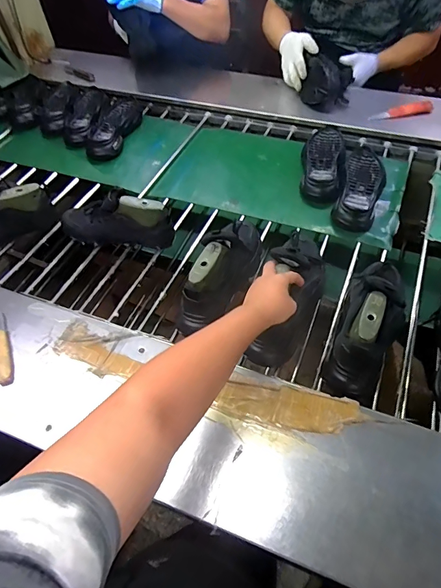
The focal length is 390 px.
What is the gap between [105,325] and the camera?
0.775 metres

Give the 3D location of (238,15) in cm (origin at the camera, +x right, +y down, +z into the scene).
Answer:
(9.5, -147.3, 206.8)

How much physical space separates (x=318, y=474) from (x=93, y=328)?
1.588 ft

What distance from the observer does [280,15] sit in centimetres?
145.3

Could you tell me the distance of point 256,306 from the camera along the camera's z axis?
56.0 centimetres

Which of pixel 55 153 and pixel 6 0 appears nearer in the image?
pixel 55 153

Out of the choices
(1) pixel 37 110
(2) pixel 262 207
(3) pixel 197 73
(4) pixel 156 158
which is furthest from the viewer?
(3) pixel 197 73

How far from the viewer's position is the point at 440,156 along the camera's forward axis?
3.657 ft

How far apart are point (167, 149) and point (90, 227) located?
47.4cm

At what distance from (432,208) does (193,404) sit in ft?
2.725

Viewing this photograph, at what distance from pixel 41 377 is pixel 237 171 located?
0.727m

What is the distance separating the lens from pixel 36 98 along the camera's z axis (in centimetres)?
151.8

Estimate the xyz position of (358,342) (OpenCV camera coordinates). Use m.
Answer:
(0.214, 0.076, 0.595)

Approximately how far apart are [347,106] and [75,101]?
3.087 feet

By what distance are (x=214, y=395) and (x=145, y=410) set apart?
11.2 cm

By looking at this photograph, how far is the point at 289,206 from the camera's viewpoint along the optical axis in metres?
1.004

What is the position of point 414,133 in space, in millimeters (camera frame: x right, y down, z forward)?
(604, -498, 1186)

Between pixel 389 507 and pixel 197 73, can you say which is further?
pixel 197 73

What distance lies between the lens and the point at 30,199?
98.5cm

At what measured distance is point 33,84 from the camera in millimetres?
1530

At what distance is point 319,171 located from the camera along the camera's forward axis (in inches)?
41.43

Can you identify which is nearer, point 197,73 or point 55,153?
point 55,153

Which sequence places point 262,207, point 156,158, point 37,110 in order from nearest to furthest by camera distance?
point 262,207
point 156,158
point 37,110
